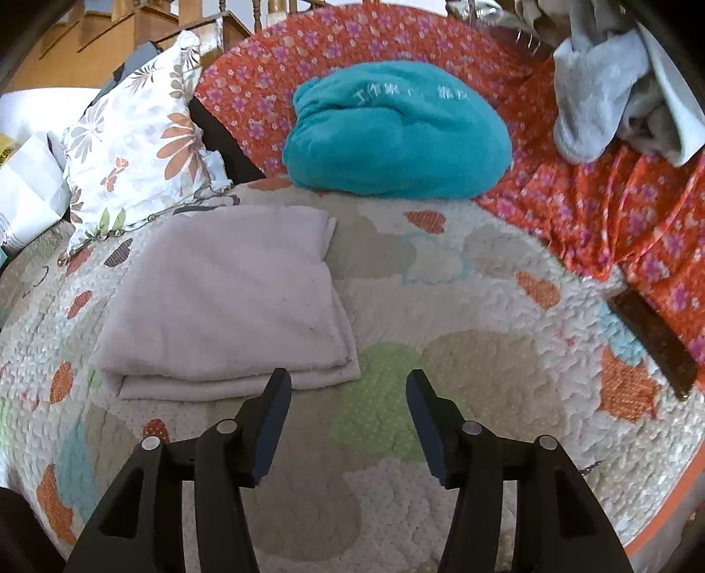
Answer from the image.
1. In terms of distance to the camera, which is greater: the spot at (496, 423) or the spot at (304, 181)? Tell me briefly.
Farther: the spot at (304, 181)
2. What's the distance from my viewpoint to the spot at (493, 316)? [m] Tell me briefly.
0.214 m.
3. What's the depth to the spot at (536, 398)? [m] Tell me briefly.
The depth is 0.153 m.
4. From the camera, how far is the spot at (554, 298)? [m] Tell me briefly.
Somewhere near 0.222 m.
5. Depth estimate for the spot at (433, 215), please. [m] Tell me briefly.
Roughly 0.342 m.
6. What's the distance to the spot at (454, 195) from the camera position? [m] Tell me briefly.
Roughly 0.359 m.
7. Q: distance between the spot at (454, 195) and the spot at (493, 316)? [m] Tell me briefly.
I get 0.227 m.
